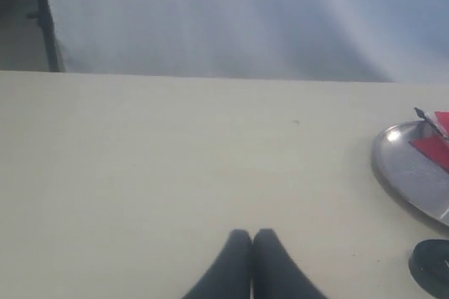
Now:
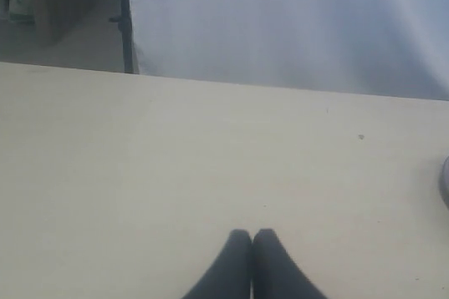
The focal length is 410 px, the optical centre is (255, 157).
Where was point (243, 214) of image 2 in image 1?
[183, 209]
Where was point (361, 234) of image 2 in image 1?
[301, 217]
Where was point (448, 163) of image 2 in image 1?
[378, 142]
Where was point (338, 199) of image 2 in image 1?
[277, 185]
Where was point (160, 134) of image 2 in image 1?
[89, 135]
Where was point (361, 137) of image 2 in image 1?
[296, 122]
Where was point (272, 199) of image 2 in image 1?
[212, 191]
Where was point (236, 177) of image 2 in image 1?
[173, 173]
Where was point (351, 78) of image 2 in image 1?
[286, 65]
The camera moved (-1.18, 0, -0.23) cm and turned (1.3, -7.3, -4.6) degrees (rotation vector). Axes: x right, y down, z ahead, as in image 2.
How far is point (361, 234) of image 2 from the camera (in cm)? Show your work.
Match in image 1: (301, 217)
Lens distortion: small
With the camera's turn undone = (301, 217) rotated by (-1.3, 7.3, 4.6) degrees = (350, 234)
Disparity in x = 350 - 361 = -11 px
Pixels from centre = 350 - 255 = 95 px
Depth = (focal length * move right - pixels from centre * move ahead) / disparity = (410 * (-1.18) - 95 * (-0.23)) / (-11) = (-483.8 - (-21.85)) / (-11) = -461.95 / (-11) = 42.0 cm
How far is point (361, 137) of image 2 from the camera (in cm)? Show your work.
Match in image 1: (296, 122)
Lens distortion: small
With the camera's turn undone = (296, 122) rotated by (-1.3, 7.3, 4.6) degrees = (352, 136)
Disparity in x = 352 - 361 = -9 px, too small to triangulate
Depth: about 59.3 cm
